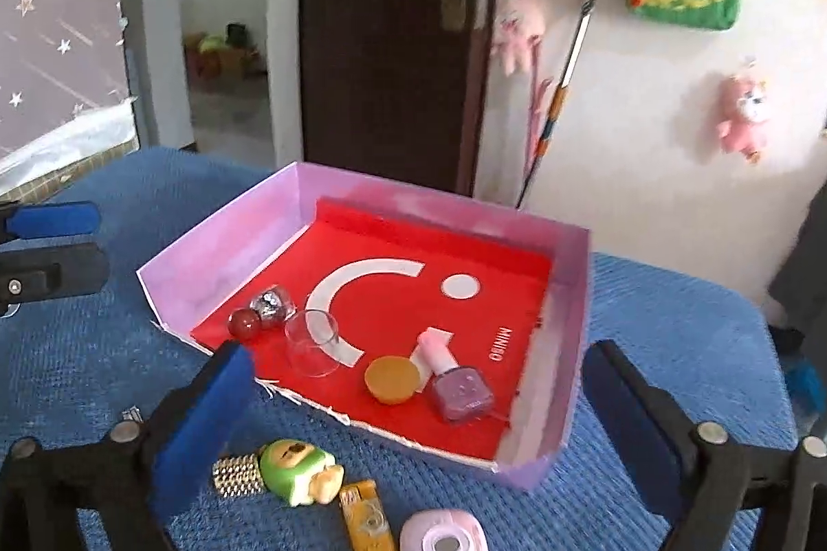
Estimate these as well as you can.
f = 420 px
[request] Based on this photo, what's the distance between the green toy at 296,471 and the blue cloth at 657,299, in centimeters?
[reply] 36.9
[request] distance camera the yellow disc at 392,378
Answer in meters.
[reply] 0.279
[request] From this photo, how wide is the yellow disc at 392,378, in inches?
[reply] 1.5
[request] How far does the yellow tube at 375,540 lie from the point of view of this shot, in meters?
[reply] 0.186
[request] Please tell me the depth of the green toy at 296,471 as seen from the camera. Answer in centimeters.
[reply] 19.8
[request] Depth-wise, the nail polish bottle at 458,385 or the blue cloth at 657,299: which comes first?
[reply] nail polish bottle
